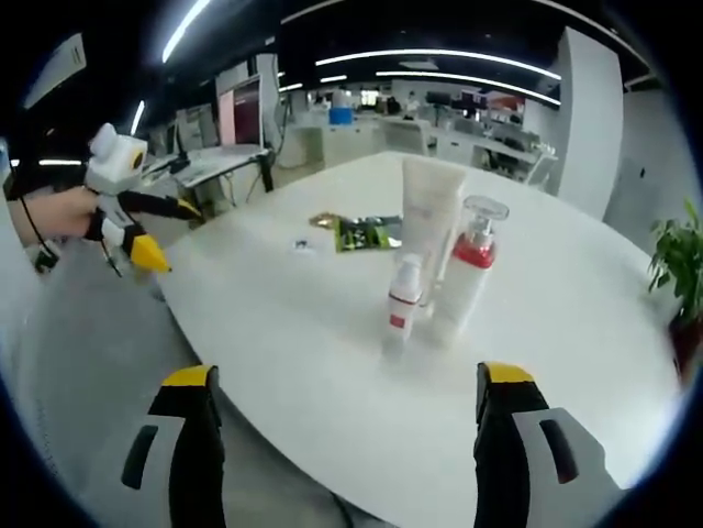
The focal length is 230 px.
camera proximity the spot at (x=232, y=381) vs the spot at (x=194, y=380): spot at (x=194, y=380)
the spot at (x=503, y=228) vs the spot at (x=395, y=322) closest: spot at (x=395, y=322)
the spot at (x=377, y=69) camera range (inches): 144.8
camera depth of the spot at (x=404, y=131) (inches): 69.6
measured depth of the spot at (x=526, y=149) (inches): 84.3
